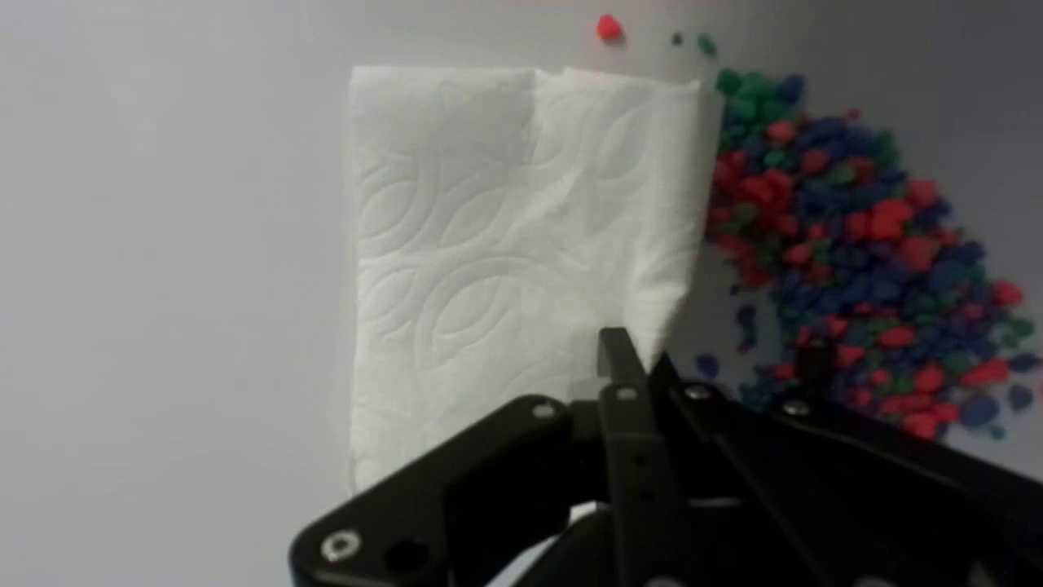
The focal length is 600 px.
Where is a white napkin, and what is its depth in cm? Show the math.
Position in the image: (530, 172)
Edges: (358, 277), (691, 277)
Size in the image = 691 - 358 = 333 px
Physical size ≈ 8.9 cm
Depth = focal length * physical size / size in the image = 600 * 8.9 / 333 = 16.0 cm
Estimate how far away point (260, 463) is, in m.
0.229
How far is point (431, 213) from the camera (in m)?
0.163
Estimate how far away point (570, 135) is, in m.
0.155
